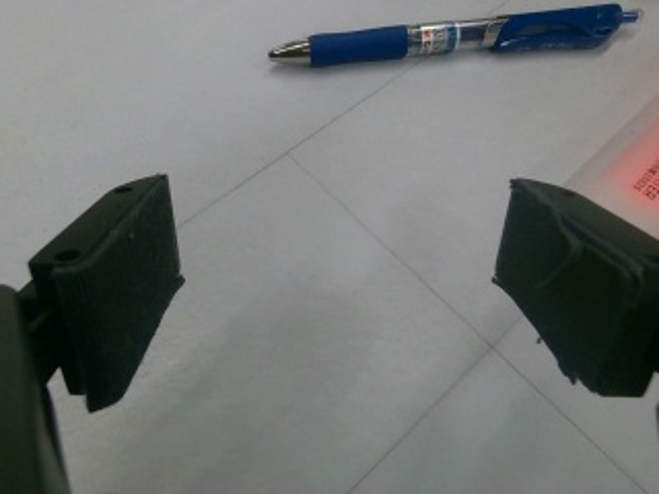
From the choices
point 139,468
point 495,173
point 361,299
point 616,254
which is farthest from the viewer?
point 495,173

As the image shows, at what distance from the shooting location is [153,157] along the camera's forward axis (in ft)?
0.519

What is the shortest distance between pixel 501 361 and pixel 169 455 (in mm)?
95

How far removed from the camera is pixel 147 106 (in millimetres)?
169

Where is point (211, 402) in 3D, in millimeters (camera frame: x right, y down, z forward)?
(-33, 43, 122)

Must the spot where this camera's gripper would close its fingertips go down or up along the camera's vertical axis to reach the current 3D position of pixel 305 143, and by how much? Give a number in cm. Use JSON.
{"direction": "up", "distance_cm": 3.3}

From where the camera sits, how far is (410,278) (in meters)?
0.140

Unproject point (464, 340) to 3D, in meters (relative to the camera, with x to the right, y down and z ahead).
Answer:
(0.039, 0.027, 0.131)

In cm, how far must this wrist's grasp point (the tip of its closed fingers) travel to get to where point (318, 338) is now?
3.9

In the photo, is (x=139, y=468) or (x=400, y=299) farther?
(x=400, y=299)

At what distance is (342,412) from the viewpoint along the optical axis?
12.2cm

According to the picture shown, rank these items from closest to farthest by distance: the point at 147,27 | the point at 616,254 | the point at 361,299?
the point at 616,254 < the point at 361,299 < the point at 147,27

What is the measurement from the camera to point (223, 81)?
0.175m

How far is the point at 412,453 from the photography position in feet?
0.386

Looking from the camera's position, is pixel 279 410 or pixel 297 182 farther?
pixel 297 182

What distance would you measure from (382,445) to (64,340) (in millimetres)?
83

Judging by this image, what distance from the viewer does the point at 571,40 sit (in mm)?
180

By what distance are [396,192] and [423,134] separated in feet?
0.089

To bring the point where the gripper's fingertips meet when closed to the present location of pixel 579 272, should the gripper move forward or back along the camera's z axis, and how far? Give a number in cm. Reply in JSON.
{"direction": "back", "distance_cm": 2.8}

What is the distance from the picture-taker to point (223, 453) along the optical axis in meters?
0.116

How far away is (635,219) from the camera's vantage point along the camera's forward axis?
133mm

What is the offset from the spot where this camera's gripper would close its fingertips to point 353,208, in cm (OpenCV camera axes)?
(0.8, -0.8, 4.3)

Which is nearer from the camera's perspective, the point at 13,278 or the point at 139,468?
the point at 139,468

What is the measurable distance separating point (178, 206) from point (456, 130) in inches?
4.05

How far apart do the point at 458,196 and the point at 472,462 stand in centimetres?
8.2

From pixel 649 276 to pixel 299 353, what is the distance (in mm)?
86

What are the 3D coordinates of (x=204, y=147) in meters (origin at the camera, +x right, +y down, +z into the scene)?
(-0.045, -0.036, 0.161)
